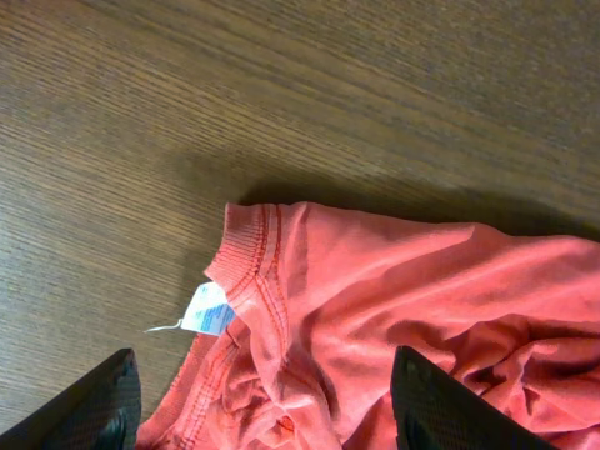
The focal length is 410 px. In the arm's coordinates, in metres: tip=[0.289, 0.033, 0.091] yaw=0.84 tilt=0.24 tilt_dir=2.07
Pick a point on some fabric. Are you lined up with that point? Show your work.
Fabric: pixel (533, 313)
Going straight down, the gripper lands at: (251, 264)
Error right in the picture ≈ 0.138 m
Error up in the picture ≈ -0.032 m
Picture right, in the arm's axes = (cos(yaw), sin(yaw)) = (cos(0.84), sin(0.84)) = (0.667, 0.745)
Picture up, in the arm's axes = (-sin(yaw), cos(yaw)) = (-0.745, 0.667)
Move = error right × picture right + error up × picture up = 0.138 × (0.667, 0.745) + (-0.032) × (-0.745, 0.667) = (0.116, 0.081) m
Goal = tip + move = (0.289, 0.033) + (0.116, 0.081) = (0.405, 0.114) m
Length of the move = √(0.116² + 0.081²) = 0.141 m
Lined up (within 0.02 m)? 0.141 ≥ 0.02, so no
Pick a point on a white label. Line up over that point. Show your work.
White label: pixel (208, 319)
Going straight down, the gripper lands at: (251, 264)
Error right in the picture ≈ -0.020 m
Error up in the picture ≈ -0.036 m
Picture right, in the arm's axes = (cos(yaw), sin(yaw)) = (cos(0.84), sin(0.84)) = (0.667, 0.745)
Picture up, in the arm's axes = (-sin(yaw), cos(yaw)) = (-0.745, 0.667)
Move = error right × picture right + error up × picture up = -0.020 × (0.667, 0.745) + (-0.036) × (-0.745, 0.667) = (0.013, -0.039) m
Goal = tip + move = (0.289, 0.033) + (0.013, -0.039) = (0.302, -0.006) m
Length of the move = √(0.013² + (-0.039)²) = 0.041 m
Lined up to begin with (within 0.02 m)? 0.041 ≥ 0.02, so no
